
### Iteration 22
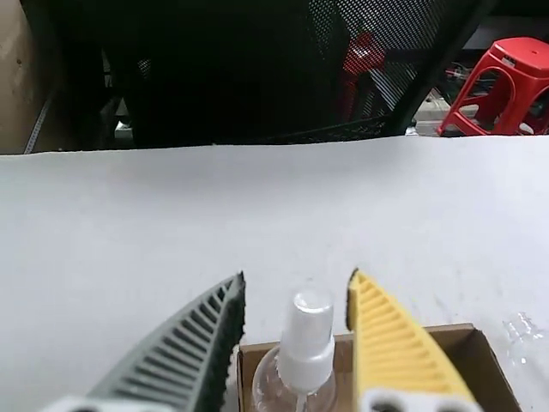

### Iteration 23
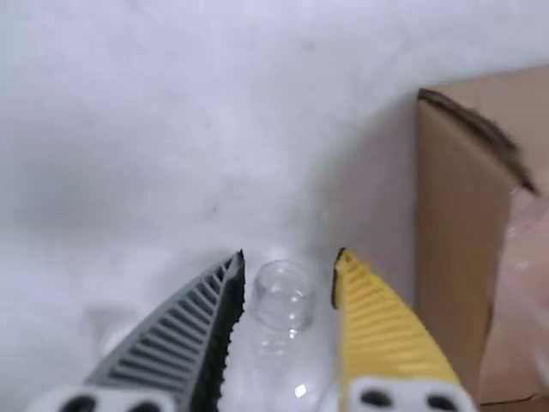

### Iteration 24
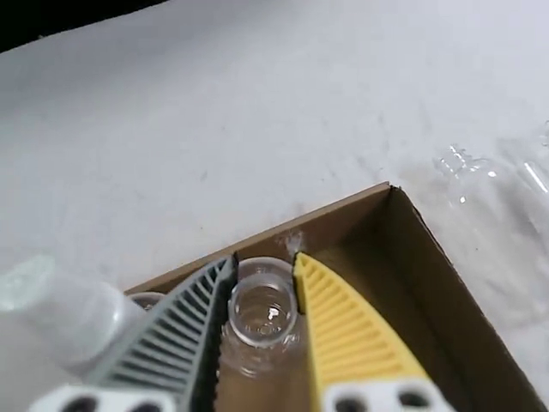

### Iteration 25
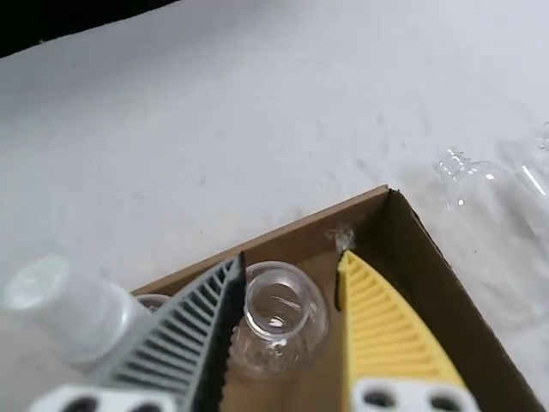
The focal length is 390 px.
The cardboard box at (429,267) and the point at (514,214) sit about 10.6 cm from each other.
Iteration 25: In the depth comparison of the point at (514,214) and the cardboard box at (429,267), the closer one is the cardboard box at (429,267).
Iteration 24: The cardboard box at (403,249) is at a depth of 21.2 cm.
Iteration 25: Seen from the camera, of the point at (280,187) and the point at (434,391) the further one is the point at (280,187).
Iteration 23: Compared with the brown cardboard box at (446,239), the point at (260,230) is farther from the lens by 2.3 cm.
